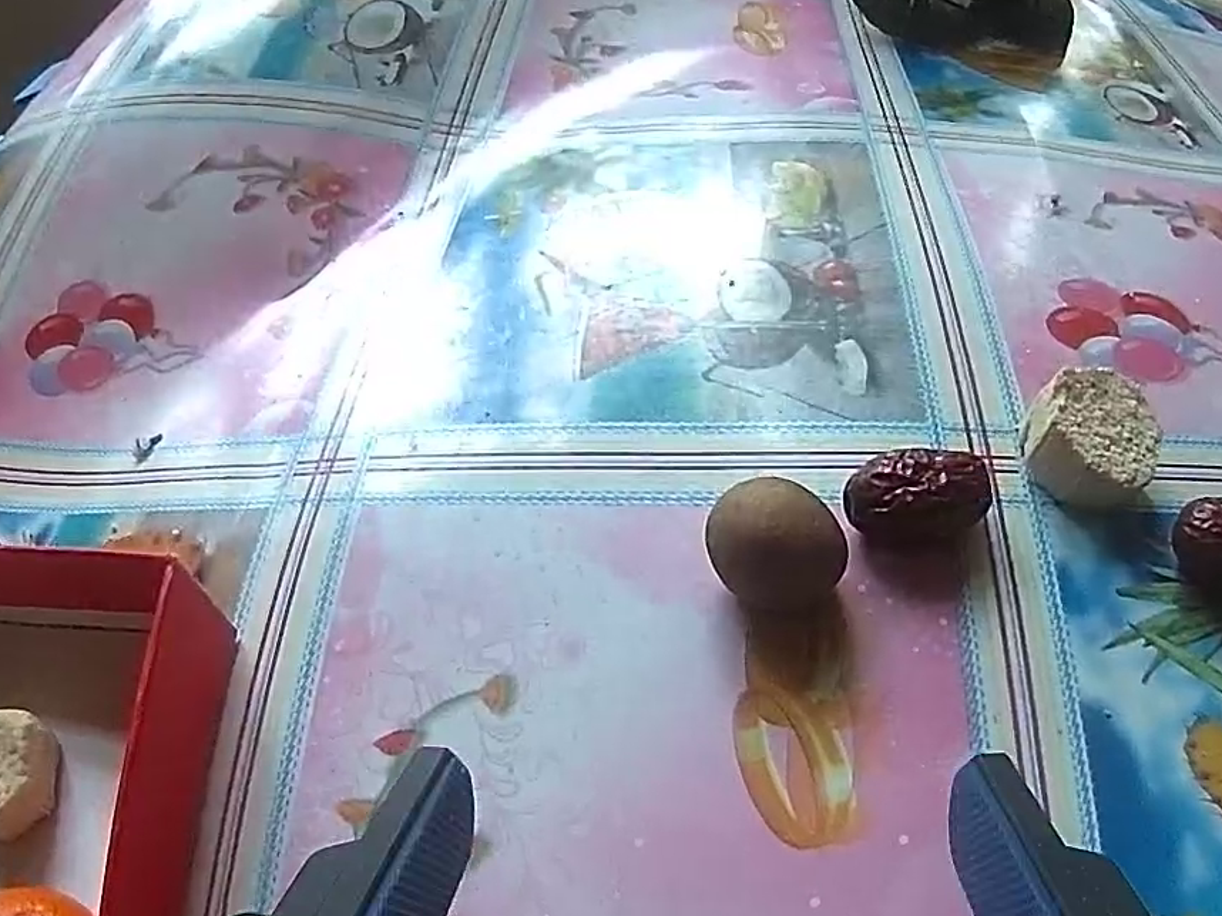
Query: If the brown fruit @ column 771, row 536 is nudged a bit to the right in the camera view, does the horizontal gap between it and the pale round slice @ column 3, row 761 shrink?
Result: No.
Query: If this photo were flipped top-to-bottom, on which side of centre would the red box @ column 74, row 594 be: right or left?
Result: Left.
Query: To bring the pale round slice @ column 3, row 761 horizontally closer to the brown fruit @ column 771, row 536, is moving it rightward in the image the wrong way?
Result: No.
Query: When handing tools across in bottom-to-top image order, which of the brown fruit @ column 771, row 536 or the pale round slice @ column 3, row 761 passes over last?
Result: The brown fruit.
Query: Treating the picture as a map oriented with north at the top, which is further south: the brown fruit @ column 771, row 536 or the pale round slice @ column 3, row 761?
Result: The pale round slice.
